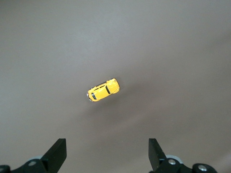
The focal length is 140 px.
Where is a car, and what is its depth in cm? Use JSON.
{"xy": [103, 90], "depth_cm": 44.3}
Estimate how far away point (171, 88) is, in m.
0.49
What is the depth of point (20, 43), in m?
0.42
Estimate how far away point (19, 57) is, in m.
0.43
